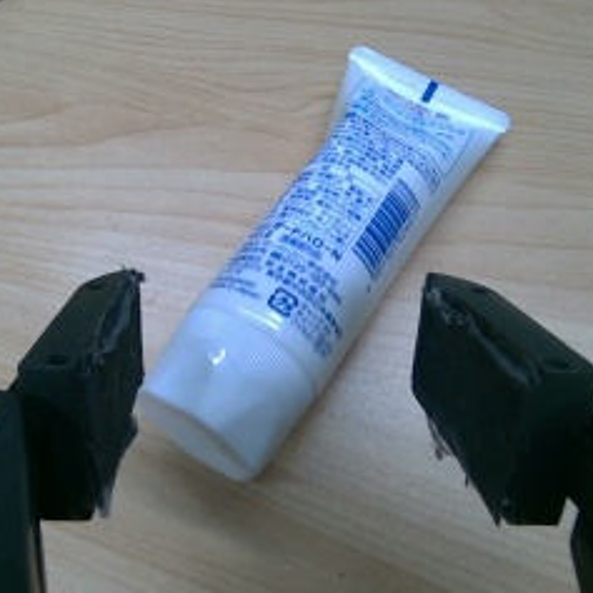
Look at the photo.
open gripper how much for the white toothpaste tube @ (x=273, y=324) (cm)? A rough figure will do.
4 cm
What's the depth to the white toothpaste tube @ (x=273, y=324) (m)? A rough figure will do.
0.12 m
